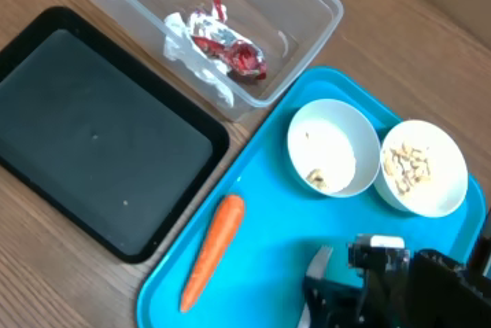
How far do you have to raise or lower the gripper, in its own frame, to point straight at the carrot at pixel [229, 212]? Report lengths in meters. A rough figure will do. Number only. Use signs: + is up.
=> -0.25
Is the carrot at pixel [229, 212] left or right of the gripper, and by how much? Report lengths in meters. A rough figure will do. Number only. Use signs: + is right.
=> 0.04
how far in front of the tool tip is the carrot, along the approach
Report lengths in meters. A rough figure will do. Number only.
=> 0.33
